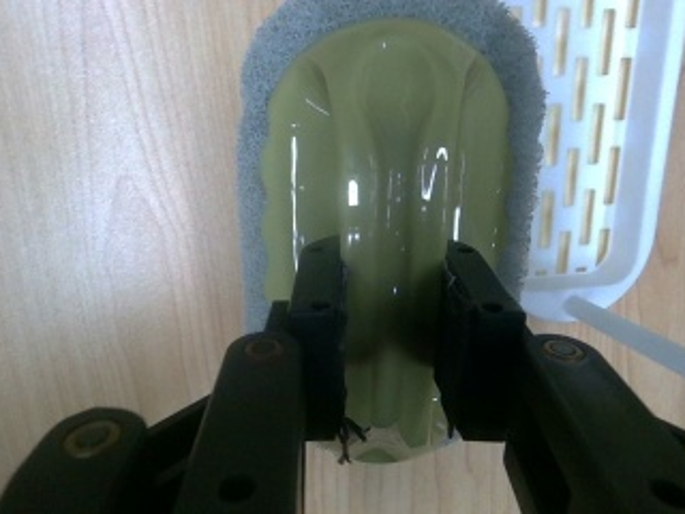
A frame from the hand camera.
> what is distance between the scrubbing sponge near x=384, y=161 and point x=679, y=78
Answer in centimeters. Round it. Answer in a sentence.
The distance from the scrubbing sponge near x=384, y=161 to point x=679, y=78 is 17 cm.
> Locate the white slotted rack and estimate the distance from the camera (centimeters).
x=604, y=138, 18 cm
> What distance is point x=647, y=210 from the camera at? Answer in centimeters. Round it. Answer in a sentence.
The z-distance from the camera to point x=647, y=210 is 18 cm.
